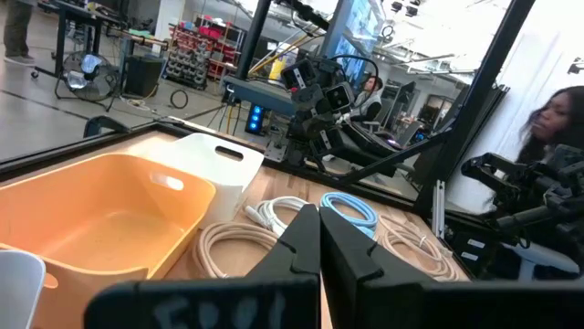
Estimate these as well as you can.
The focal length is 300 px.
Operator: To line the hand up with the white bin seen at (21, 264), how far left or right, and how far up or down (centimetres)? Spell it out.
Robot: Left by twenty-one centimetres, down by eight centimetres.
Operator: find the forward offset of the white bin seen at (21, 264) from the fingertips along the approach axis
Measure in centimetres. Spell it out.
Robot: Eight centimetres.
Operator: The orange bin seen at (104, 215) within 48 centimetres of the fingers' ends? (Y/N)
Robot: Y.
